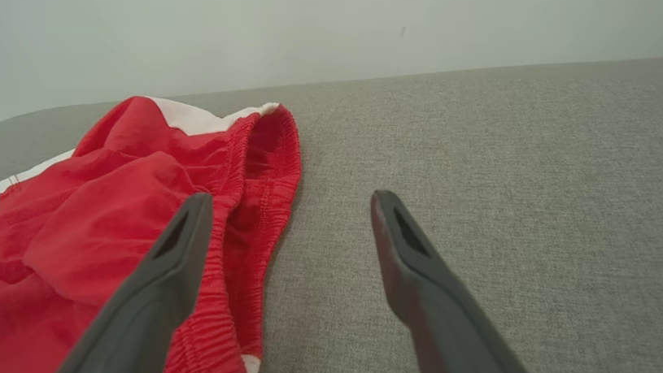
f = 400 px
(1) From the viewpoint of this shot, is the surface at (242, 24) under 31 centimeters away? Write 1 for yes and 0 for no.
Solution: 0
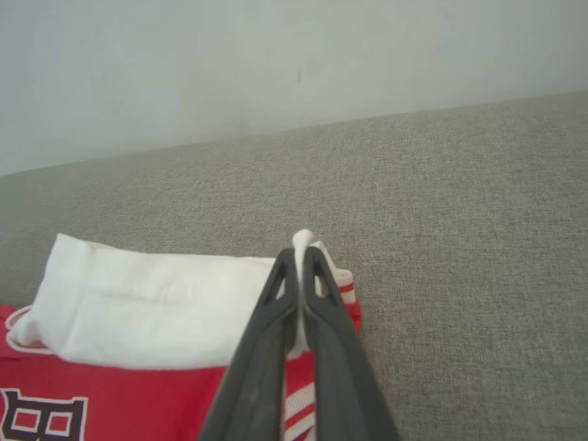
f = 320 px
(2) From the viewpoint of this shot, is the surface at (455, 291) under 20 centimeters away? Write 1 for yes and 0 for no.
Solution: 1
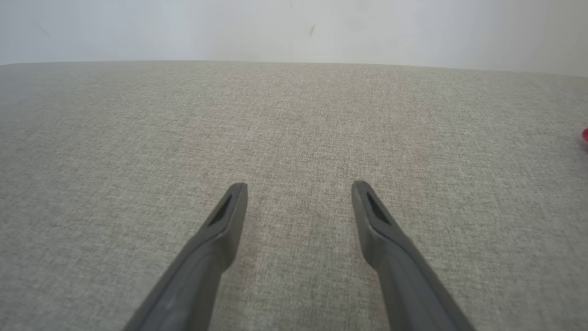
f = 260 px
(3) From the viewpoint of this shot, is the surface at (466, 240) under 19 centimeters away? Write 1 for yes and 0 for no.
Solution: 1
